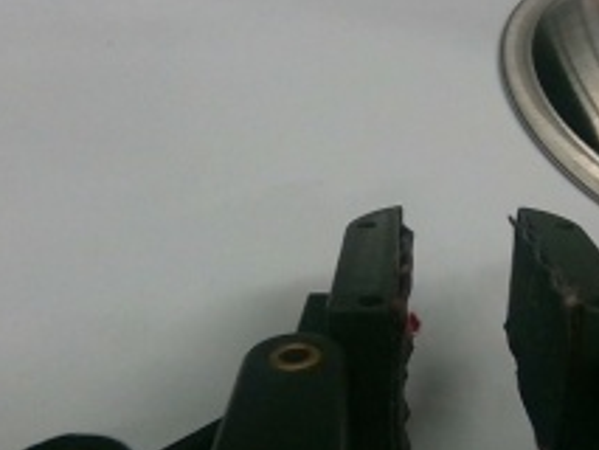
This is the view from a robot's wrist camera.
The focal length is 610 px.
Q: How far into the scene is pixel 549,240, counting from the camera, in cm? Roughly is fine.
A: 9
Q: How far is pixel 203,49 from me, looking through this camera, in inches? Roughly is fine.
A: 7
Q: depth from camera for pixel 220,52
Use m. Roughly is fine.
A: 0.19
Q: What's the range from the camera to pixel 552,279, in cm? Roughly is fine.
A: 8
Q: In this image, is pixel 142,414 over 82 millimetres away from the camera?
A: yes
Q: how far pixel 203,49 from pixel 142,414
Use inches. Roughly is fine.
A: 4
